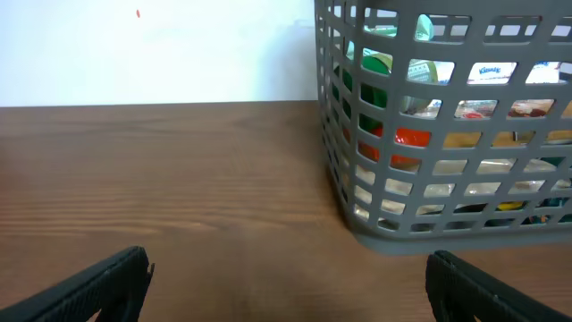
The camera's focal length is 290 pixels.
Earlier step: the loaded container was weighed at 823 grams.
### Pixel (286, 275) further away than pixel (369, 114)?
yes

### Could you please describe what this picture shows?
A grey plastic basket filled with colourful packaged items stands on a brown wood-grain surface against a white background, with two dark gripper fingers at the bottom edge.

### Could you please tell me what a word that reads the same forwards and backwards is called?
It is called a palindrome.

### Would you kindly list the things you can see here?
I can see a grey slotted basket, assorted packaged items inside it, a brown wood-grain surface, a white background and two dark gripper fingers.

### Please compute the straight-line distance between pixel (369, 114) and pixel (315, 165). Give it in millimetres. Tell me briefly.
The distance from pixel (369, 114) to pixel (315, 165) is 221 millimetres.

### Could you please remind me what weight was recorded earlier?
823 grams

### What's the depth of the colourful packaged groceries at (411, 139) in this frame? Give it in millimetres. Use a full sentence.
From the viewpoint of this photo, the colourful packaged groceries at (411, 139) are 201 millimetres away.

### How distant is the colourful packaged groceries at (411, 139) from pixel (485, 107)? Give it in millimetres. Use a full sentence.
The distance separating pixel (485, 107) and the colourful packaged groceries at (411, 139) is roughly 47 millimetres.

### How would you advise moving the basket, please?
Grip it firmly and keep it level so that nothing inside spills out.

